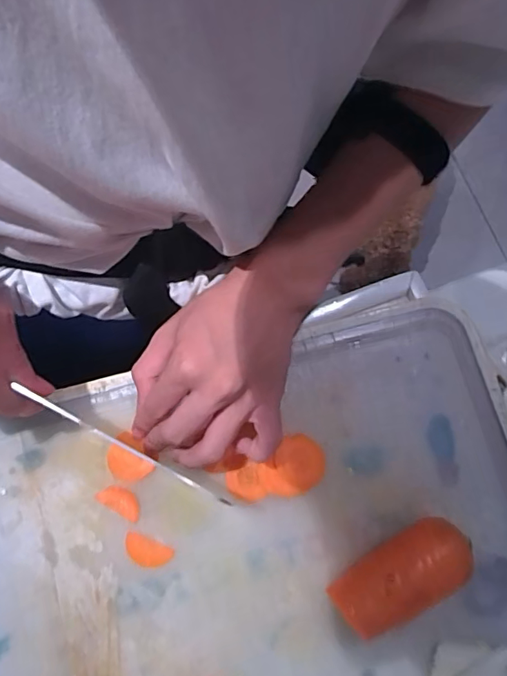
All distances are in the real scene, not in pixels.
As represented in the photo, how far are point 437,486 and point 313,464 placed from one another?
89 mm

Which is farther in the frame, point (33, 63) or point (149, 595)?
point (149, 595)

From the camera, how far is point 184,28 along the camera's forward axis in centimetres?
18.2

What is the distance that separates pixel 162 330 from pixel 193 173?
12.7cm

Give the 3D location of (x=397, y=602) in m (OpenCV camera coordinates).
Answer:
(0.084, 0.154, 0.293)

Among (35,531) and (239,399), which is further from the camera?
(35,531)

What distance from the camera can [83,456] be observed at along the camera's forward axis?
34.4cm

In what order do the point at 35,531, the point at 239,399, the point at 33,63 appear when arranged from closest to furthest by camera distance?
the point at 33,63
the point at 239,399
the point at 35,531

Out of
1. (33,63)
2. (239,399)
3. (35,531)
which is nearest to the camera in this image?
(33,63)

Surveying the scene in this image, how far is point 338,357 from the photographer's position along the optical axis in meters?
0.367

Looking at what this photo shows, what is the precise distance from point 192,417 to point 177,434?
0.015 metres

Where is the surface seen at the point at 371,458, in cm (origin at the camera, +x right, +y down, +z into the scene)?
(8.2, 8.3, 34.9)

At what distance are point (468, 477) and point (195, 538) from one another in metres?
0.193

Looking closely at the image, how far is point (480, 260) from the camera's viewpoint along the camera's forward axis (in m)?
1.468

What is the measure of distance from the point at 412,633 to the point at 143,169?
327 mm

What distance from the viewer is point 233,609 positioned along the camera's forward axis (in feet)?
1.074

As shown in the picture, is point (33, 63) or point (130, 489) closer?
point (33, 63)

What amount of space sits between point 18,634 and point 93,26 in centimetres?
33.8

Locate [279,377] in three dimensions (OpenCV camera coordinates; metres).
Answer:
(0.017, 0.025, 0.321)

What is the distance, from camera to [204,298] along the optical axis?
314 millimetres

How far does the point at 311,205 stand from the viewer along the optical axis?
323mm

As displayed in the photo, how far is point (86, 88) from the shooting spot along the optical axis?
0.680 feet

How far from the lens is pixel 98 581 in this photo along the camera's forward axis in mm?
326
